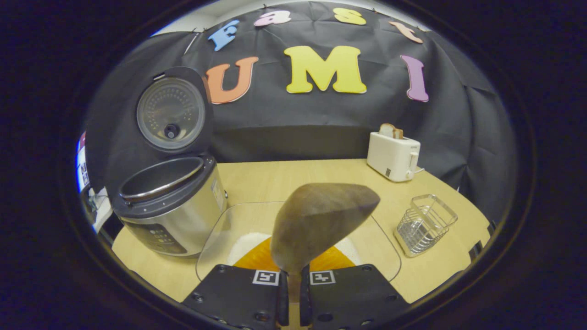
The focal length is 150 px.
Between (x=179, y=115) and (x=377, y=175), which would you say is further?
(x=377, y=175)

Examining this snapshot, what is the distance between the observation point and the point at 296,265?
0.083m

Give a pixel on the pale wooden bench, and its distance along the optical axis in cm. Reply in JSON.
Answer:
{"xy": [293, 176], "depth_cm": 52.8}

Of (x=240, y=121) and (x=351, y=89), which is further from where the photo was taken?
(x=240, y=121)

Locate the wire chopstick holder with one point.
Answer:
(425,223)

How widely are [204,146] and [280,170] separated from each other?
1.058 feet

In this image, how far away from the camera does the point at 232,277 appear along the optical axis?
0.067m

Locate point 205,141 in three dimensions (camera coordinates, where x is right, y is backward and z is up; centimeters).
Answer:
(-20.3, -31.0, 10.1)

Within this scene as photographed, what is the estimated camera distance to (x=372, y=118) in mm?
545

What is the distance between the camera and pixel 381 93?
0.465 metres

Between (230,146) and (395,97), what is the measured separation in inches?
34.10

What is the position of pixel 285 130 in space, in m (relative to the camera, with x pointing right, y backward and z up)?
(-0.021, -0.655, 0.249)

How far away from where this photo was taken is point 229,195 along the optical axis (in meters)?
0.424

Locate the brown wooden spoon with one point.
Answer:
(321, 222)

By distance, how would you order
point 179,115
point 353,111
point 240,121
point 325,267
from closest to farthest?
point 325,267
point 179,115
point 353,111
point 240,121

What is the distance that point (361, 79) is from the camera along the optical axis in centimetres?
46.2

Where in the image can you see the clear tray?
(385, 250)

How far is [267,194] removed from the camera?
1.397 feet

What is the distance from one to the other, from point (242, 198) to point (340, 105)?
56.6 centimetres

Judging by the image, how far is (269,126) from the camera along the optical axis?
0.657 meters

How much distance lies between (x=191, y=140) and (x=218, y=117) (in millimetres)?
493
